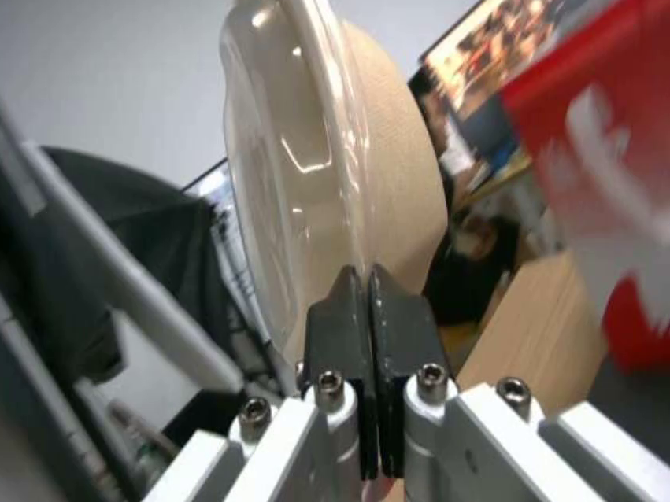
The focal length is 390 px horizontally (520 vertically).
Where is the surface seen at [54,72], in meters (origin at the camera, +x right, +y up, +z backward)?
(-1.720, 0.821, -2.331)

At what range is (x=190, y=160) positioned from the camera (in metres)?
2.54

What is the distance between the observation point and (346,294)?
0.13 metres

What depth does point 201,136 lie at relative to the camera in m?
2.57

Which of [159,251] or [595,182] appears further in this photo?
[159,251]

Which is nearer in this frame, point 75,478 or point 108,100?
point 75,478

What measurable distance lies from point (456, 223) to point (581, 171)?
132.0cm

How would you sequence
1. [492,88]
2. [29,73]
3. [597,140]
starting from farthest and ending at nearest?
[29,73], [492,88], [597,140]

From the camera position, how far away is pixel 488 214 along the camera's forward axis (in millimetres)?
1670

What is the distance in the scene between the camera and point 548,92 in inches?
14.23

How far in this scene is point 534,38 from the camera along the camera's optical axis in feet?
4.52

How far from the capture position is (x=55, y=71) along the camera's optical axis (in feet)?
7.66

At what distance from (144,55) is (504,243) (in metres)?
2.34

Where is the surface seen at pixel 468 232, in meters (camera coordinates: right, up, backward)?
(0.573, 0.060, -1.659)

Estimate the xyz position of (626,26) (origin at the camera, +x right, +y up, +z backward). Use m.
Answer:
(0.215, 0.125, -0.288)

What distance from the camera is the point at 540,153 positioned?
40.2 centimetres

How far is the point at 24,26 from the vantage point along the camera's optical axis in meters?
2.30

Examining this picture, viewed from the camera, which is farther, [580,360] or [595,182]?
[580,360]

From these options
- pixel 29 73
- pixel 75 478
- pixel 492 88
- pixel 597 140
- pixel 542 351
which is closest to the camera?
pixel 597 140

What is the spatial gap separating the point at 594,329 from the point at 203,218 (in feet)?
3.29

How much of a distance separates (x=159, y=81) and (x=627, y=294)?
2.71 metres

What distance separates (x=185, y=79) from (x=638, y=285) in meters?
2.70

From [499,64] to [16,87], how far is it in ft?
8.71
